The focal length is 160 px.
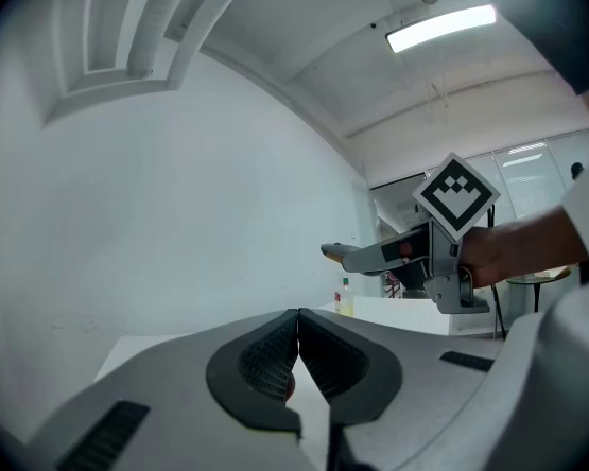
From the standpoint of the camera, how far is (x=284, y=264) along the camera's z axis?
2.908 feet

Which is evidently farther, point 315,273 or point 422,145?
point 422,145

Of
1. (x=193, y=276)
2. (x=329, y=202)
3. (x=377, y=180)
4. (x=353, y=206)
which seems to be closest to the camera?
(x=193, y=276)

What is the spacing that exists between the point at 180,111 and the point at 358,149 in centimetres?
271.9

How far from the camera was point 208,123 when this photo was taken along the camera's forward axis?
2.194 ft

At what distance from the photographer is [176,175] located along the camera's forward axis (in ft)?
1.815

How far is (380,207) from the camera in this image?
2926mm

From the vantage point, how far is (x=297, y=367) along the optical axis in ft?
0.995

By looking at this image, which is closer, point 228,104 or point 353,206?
point 228,104

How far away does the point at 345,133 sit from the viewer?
2486mm

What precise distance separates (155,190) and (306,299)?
0.951 meters

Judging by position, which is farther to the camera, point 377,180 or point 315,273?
point 377,180

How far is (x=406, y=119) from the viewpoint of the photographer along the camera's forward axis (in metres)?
1.951

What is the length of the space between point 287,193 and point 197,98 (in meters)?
0.765

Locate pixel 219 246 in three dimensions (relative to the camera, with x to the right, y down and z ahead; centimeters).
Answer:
(-32.1, 4.8, 64.9)

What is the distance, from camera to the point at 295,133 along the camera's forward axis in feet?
3.915

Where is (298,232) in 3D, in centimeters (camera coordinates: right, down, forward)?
(2.7, -1.7, 101.2)

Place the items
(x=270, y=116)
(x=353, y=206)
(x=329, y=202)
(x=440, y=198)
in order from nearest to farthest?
(x=440, y=198)
(x=270, y=116)
(x=329, y=202)
(x=353, y=206)

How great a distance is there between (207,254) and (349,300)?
0.570m

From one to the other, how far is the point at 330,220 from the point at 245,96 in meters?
1.134

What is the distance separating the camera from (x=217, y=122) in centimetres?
70.5

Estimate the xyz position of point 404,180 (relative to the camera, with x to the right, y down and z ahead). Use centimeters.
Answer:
(169.3, -84.3, 209.8)

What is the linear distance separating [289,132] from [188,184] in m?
0.902
